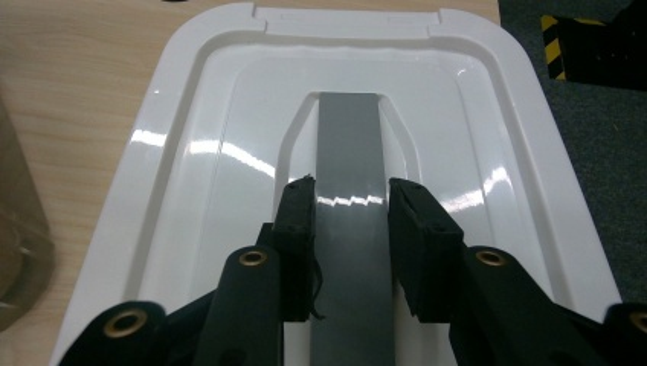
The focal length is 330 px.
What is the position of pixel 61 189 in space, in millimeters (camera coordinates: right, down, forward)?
(-137, 4, 173)

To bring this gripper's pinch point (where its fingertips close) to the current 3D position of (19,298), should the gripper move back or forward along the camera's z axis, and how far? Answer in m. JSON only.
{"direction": "forward", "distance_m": 0.033}

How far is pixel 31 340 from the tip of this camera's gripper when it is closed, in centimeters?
14.6

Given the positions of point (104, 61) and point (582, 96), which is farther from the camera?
point (582, 96)

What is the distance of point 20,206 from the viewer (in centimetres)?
16.6

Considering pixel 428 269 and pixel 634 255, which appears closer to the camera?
pixel 428 269

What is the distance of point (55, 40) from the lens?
0.773 ft

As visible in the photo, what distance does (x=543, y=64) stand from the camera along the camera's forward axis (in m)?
1.116

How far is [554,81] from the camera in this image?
108.9 centimetres

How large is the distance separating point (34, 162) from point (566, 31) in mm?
1531

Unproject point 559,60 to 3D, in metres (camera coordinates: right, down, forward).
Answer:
(0.803, -0.417, 1.119)

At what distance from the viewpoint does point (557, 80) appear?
1.089m

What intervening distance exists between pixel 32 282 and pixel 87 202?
0.042 meters

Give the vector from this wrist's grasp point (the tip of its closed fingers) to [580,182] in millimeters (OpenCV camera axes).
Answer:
(702, -8, 795)

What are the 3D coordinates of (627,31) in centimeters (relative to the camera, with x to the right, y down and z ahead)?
(105.9, -52.6, 114.9)

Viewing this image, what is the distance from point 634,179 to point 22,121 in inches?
49.90

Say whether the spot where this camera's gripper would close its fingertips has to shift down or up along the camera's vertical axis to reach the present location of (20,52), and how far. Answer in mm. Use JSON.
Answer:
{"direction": "up", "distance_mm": 97}

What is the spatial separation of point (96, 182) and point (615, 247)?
1083 millimetres

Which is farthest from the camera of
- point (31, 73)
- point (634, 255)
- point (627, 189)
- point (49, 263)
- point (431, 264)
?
point (627, 189)

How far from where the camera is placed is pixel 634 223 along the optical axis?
2.802 ft

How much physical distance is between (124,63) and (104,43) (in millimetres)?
30

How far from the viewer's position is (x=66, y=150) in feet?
0.611

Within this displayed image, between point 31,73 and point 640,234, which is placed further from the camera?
point 640,234

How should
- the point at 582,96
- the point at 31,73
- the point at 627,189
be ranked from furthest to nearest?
the point at 582,96, the point at 627,189, the point at 31,73

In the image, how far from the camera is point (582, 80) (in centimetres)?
106.7

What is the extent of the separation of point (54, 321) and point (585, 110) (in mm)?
1320

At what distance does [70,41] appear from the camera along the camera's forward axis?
0.770 ft
